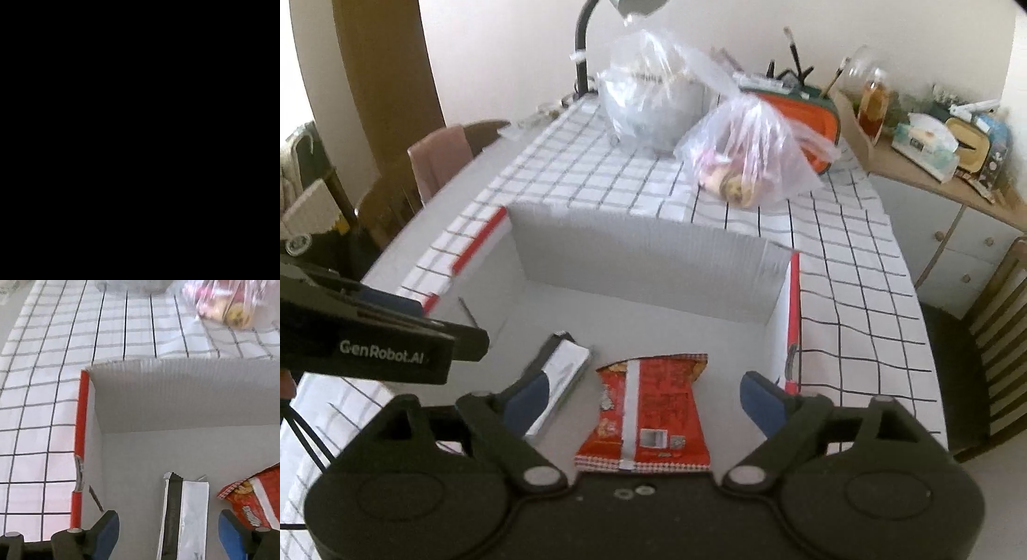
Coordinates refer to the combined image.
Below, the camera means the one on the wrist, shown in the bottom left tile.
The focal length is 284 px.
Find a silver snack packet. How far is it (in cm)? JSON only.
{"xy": [183, 534], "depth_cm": 25.4}
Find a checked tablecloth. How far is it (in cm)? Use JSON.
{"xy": [51, 378], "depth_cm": 37.1}
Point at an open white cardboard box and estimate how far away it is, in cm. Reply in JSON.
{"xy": [202, 394], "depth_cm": 28.7}
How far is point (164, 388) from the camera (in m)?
0.27
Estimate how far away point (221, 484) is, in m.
0.30
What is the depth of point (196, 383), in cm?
27.4
